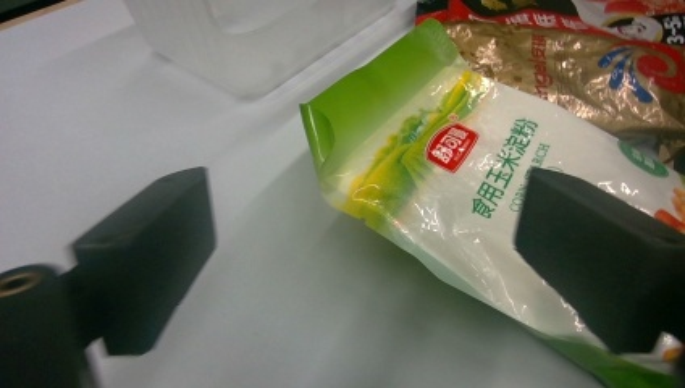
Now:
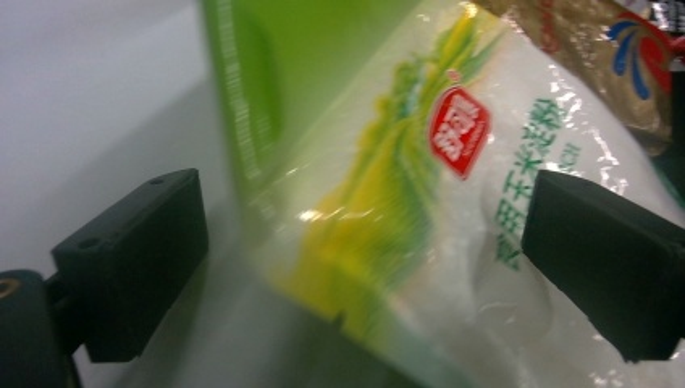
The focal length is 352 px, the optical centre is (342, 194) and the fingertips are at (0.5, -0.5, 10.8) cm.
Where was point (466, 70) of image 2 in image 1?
[462, 113]
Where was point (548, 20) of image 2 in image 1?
[541, 65]
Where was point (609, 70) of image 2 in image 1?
[604, 87]
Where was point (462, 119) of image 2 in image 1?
[453, 140]
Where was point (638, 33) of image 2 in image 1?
[634, 54]
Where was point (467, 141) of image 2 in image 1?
[457, 152]
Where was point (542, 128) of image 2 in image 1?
[520, 137]
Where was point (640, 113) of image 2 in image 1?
[642, 112]
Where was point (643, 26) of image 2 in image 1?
[640, 47]
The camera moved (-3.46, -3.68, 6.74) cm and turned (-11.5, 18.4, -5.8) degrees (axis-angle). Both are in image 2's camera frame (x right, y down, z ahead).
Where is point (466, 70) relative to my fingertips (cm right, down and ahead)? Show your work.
Same point in image 1: (462, 113)
Lens distortion: small
Without the rotation = (462, 113) rotated by (11.5, -18.4, 5.8) degrees = (359, 48)
Disparity in x = 359 - 466 = -107 px
Pixels from centre = 359 - 342 = 17 px
Depth = (focal length * move right - pixels from centre * move ahead) / disparity = (352 * (-3.46) - 17 * 6.74) / (-107) = (-1217.92 - 114.58) / (-107) = -1332.5 / (-107) = 12.5 cm
Right of the camera = (x - centre x) * depth / focal length = (466 - 342) * 12.5 / 352 = 4.4 cm
Down from the camera = (y - centre y) * depth / focal length = (70 - 194) * 12.5 / 352 = -4.4 cm
Offset = (right, down, depth) - fingertips = (4.4, -4.4, 12.5) - (0.5, -0.5, 10.8) = (3.9, -3.9, 1.7) cm
Between the fingers? no
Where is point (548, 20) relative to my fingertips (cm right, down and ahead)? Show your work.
Same point in image 1: (541, 65)
Lens distortion: small
Without the rotation = (541, 65) rotated by (11.5, -18.4, 5.8) degrees = (436, 15)
Disparity in x = 436 - 548 = -112 px
Pixels from centre = 436 - 342 = 94 px
Depth = (focal length * move right - pixels from centre * move ahead) / disparity = (352 * (-3.46) - 94 * 6.74) / (-112) = (-1217.92 - 633.56) / (-112) = -1851.48 / (-112) = 16.5 cm
Right of the camera: about 9.8 cm
Down from the camera: about -8.3 cm
Offset = (right, down, depth) - fingertips = (9.8, -8.3, 16.5) - (0.5, -0.5, 10.8) = (9.3, -7.8, 5.7) cm
Between the fingers? no
